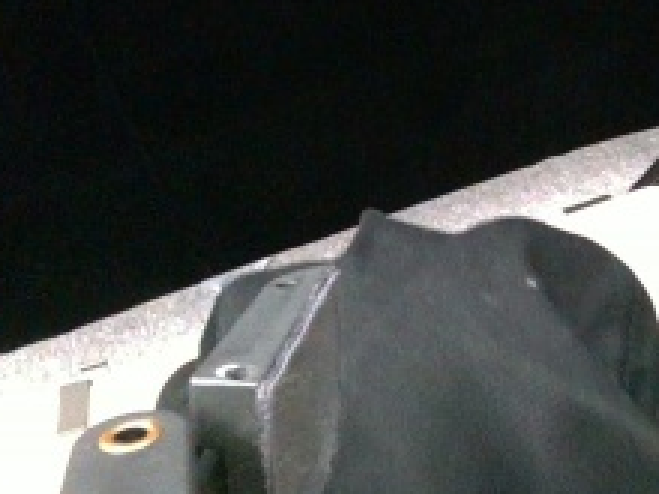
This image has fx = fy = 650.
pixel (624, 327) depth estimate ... 19.4 centimetres
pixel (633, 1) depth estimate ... 112.6 centimetres
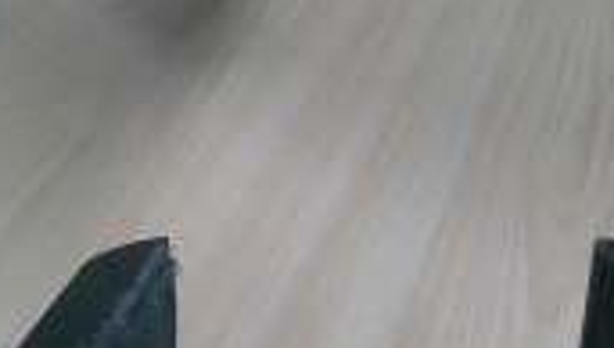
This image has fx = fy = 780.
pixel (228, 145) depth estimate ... 26.0 centimetres
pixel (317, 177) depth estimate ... 25.0 centimetres
